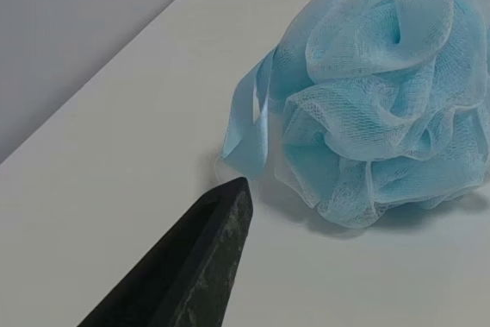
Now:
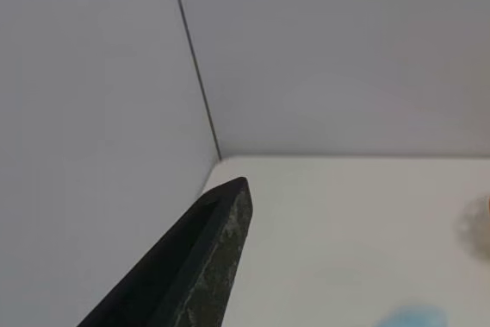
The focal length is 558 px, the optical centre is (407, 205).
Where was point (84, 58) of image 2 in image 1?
out of view
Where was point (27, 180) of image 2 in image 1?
out of view
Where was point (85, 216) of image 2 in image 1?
out of view
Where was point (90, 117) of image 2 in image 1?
out of view
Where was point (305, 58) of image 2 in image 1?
out of view
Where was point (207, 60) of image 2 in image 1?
out of view
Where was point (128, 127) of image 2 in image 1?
out of view
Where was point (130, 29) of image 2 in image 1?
out of view
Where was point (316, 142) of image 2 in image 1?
out of view
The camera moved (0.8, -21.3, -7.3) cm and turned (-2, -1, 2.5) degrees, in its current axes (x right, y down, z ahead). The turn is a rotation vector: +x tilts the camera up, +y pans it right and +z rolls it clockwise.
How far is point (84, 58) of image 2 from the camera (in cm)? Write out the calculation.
Same point in image 1: out of view, so can't triangulate
Depth ≈ 40.5 cm
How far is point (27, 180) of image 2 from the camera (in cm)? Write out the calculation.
Same point in image 1: out of view, so can't triangulate
Depth ≈ 34.9 cm
